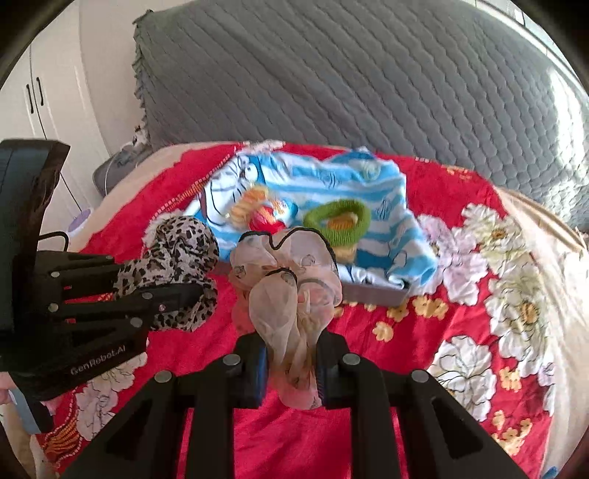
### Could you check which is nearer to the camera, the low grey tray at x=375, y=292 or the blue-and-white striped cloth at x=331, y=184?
The low grey tray.

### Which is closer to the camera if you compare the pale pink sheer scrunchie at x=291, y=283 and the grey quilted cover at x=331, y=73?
The pale pink sheer scrunchie.

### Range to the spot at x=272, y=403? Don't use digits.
Eighteen centimetres.

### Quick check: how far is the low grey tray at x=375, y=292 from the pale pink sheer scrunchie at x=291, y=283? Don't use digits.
Fifteen centimetres.

